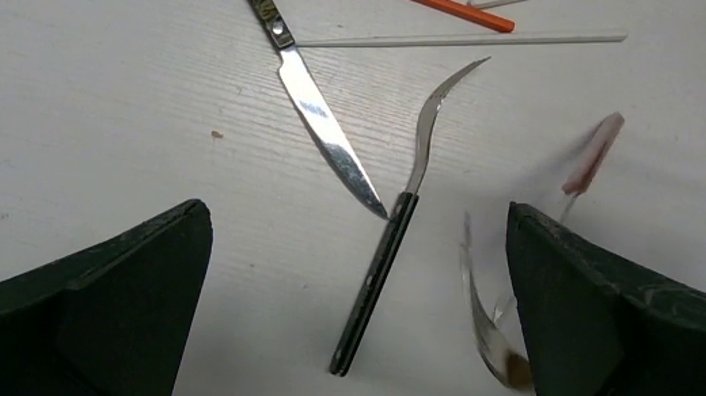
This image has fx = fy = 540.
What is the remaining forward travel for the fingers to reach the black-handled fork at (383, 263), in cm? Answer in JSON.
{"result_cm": 7.0}
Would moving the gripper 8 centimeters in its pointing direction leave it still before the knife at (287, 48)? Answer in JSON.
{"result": true}
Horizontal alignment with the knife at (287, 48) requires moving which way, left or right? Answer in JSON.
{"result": "left"}
